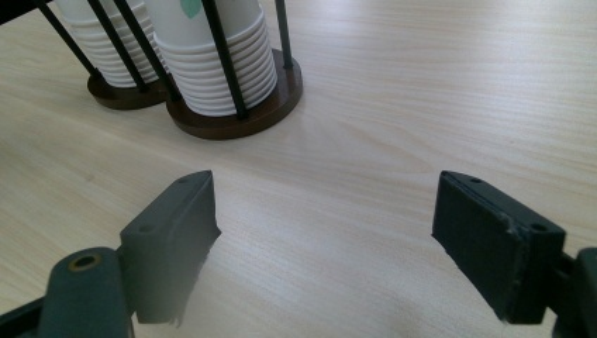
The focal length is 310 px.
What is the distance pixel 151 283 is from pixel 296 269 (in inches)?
3.60

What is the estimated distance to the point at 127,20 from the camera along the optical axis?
18.7cm

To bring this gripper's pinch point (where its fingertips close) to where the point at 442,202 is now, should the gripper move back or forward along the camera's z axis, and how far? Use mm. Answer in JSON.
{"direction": "back", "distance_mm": 21}

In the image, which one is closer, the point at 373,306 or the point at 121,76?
the point at 373,306

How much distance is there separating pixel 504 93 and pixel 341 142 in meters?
0.12

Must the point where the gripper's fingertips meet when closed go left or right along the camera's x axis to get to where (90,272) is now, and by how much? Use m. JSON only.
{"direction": "left", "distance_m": 0.048}

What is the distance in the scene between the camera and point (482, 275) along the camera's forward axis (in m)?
0.08

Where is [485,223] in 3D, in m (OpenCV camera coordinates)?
(0.045, 0.013, 0.073)

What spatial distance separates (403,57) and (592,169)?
0.15m

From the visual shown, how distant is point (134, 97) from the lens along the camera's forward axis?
248 millimetres

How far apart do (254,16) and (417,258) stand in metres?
0.16

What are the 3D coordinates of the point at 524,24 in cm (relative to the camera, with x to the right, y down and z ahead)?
(19.5, -12.4, 26.1)

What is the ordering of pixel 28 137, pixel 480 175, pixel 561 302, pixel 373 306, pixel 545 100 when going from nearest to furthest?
pixel 561 302 < pixel 373 306 < pixel 480 175 < pixel 545 100 < pixel 28 137

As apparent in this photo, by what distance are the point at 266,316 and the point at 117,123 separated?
198mm

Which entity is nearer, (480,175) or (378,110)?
(480,175)

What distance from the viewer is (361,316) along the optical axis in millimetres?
132

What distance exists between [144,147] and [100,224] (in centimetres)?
6.4

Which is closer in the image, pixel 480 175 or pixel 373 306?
pixel 373 306

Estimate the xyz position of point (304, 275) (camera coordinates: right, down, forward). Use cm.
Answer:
(0.3, 5.1, 14.7)

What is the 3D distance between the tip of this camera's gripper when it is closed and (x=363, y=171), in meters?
0.08

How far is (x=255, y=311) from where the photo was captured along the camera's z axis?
0.456ft

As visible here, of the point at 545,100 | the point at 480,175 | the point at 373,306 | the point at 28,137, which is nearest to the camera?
the point at 373,306

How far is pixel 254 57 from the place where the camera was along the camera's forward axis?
0.638ft

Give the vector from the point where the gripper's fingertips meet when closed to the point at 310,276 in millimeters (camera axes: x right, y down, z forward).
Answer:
(-3, 45, 34)

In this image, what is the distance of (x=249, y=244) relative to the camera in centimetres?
16.1

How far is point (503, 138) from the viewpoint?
184 millimetres

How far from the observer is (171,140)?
22.3 centimetres
